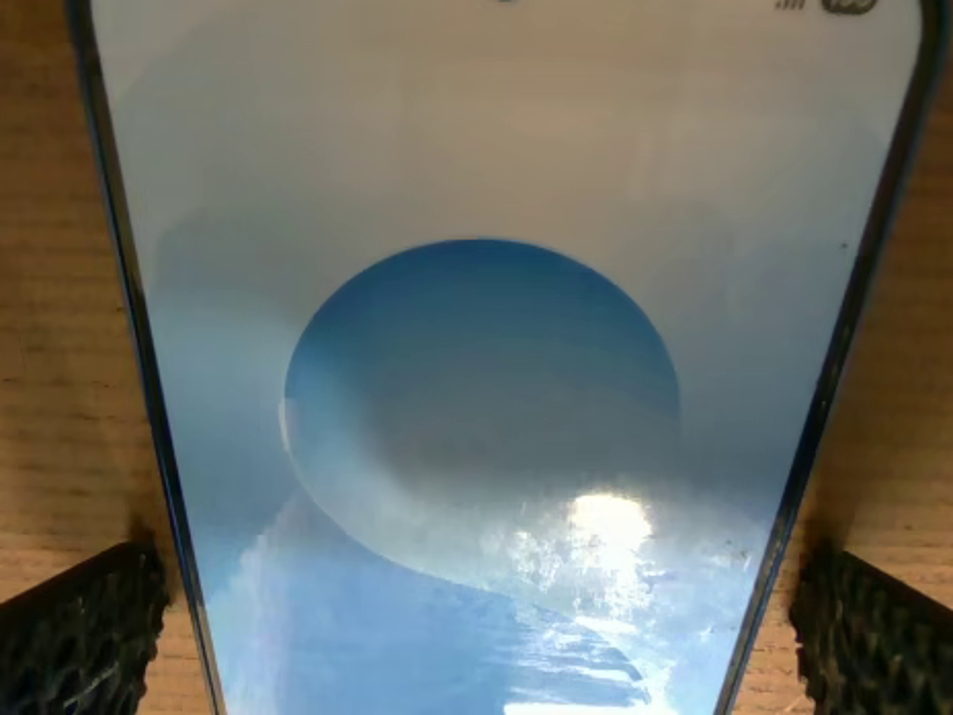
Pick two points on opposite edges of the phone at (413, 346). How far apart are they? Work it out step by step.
True span ≈ 7.6 cm
Edges: (138, 346), (847, 346)
Apparent span = 847 − 138 = 709 px
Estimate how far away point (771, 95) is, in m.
0.059
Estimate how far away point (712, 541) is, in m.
0.082
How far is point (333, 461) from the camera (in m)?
0.078
